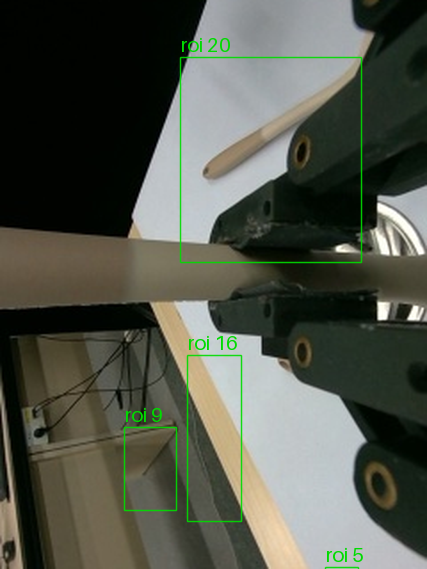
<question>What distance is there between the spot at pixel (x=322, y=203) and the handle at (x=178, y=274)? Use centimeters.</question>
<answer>~3.4 centimetres</answer>
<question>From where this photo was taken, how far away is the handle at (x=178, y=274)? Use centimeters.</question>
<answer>About 8.7 centimetres.</answer>
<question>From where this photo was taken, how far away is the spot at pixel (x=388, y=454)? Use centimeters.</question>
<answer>The camera is 5.5 centimetres from the spot at pixel (x=388, y=454).</answer>
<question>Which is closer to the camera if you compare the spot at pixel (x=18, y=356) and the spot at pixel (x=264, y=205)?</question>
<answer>The spot at pixel (x=264, y=205) is closest.</answer>
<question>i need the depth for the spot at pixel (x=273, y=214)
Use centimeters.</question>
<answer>Maybe 7.8 centimetres.</answer>
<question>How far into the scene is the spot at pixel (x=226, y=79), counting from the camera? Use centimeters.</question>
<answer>It's roughly 50.8 centimetres from the lens.</answer>
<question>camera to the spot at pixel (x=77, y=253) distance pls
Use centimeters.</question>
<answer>Depth: 7.6 centimetres.</answer>
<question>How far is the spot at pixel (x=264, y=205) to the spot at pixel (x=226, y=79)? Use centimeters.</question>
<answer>Roughly 49.2 centimetres in a straight line.</answer>
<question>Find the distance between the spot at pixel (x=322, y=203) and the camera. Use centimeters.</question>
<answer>Estimated at 8.0 centimetres.</answer>
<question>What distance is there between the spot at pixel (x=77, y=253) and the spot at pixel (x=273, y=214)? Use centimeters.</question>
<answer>I'd say 4.0 centimetres.</answer>
